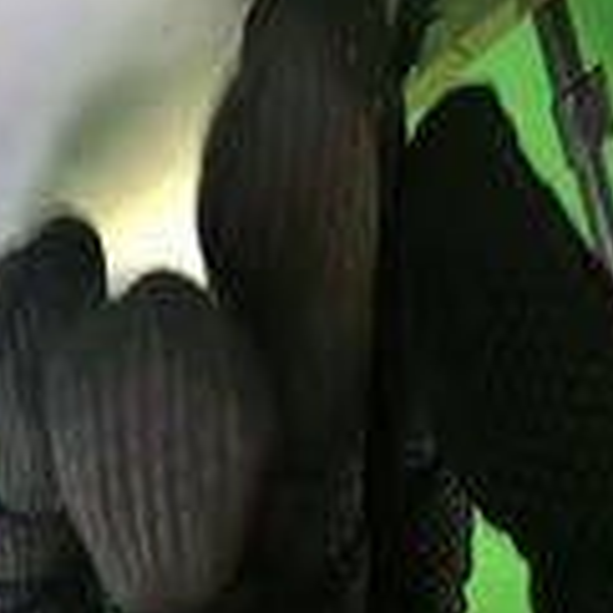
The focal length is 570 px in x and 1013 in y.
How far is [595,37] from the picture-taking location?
1198 millimetres

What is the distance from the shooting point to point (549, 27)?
422mm

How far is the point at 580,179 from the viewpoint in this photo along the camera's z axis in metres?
0.427

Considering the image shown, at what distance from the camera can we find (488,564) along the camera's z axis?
1308 mm

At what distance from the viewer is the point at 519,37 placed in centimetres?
121.7

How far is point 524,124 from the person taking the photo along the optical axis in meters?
1.222
